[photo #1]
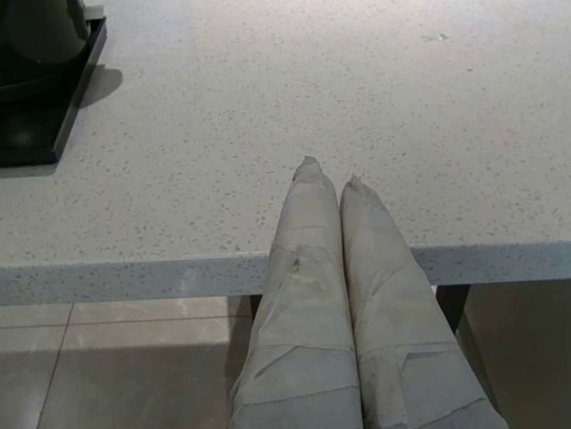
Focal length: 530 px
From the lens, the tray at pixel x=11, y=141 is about 41.2 cm away.
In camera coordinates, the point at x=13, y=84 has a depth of 44.2 cm.
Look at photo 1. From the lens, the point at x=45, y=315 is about 130.3 cm away.
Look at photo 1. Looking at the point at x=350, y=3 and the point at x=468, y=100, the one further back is the point at x=350, y=3.
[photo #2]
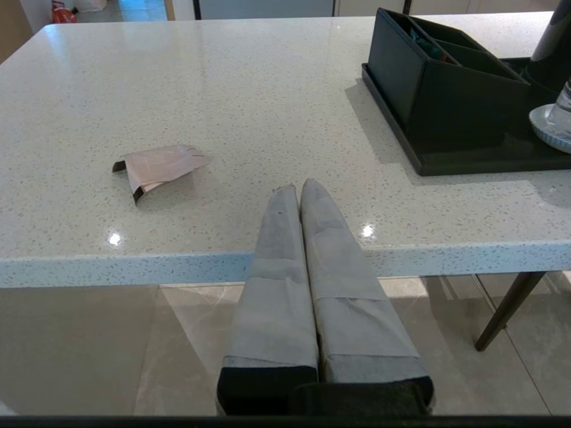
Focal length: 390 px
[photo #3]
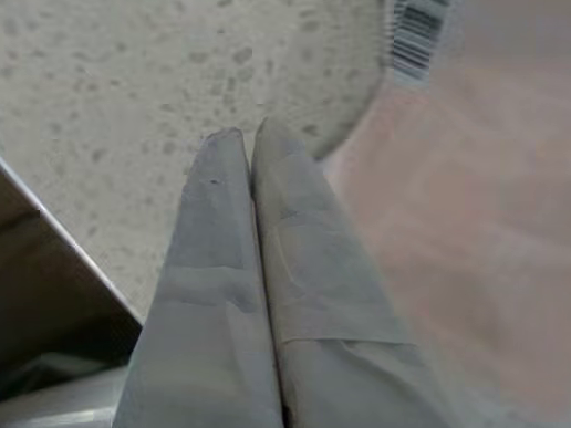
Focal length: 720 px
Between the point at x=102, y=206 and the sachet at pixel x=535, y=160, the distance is 11.6 cm.
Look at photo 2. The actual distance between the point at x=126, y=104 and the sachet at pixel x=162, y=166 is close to 18.0 cm.
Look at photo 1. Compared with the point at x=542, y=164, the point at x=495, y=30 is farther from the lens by 15.1 cm.
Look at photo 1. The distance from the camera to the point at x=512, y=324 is 100.1 cm.
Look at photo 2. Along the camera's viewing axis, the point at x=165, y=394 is 104.8 cm out.
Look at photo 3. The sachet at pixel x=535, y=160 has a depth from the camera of 18.1 cm.
